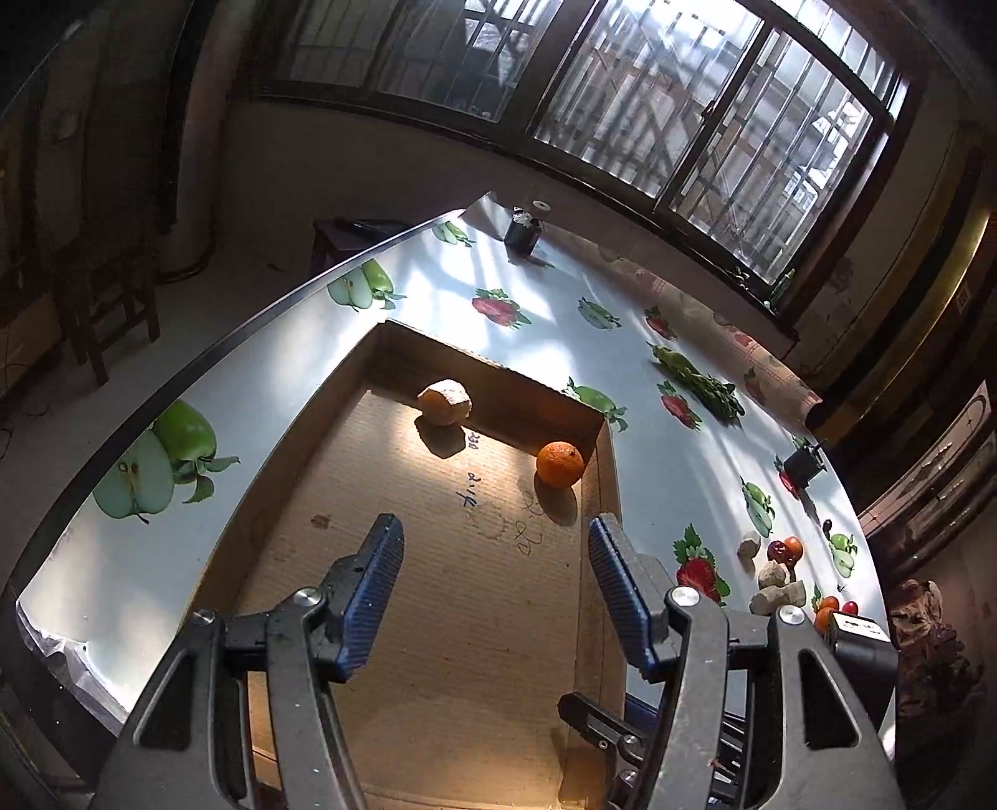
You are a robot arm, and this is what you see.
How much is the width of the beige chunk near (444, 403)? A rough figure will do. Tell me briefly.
Looks like 0.03 metres.
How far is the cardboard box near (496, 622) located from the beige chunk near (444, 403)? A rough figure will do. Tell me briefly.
0.15 metres or so.
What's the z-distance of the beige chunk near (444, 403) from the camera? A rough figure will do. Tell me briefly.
0.27 metres or so.
